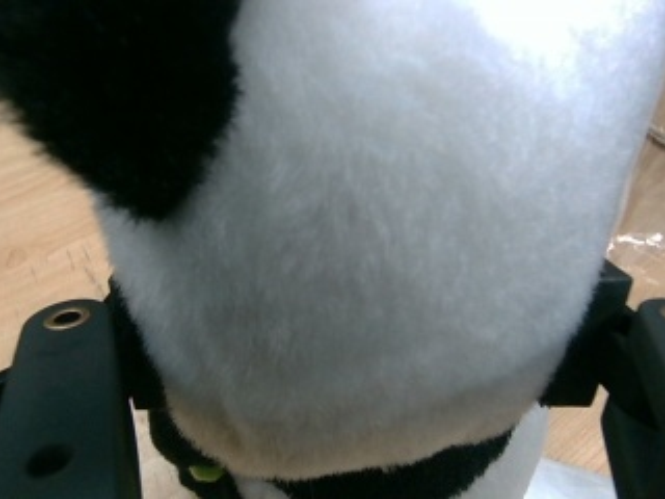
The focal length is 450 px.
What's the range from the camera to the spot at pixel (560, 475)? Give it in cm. Roughly 19.5 cm.
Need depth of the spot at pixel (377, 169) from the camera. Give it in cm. It's about 5.2 cm away.
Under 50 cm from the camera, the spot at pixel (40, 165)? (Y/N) Y
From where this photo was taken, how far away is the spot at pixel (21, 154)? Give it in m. About 0.322 m from the camera.
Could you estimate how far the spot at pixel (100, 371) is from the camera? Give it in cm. Maybe 6.4 cm.
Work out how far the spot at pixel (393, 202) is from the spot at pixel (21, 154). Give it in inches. Best guess: 14.2 in.
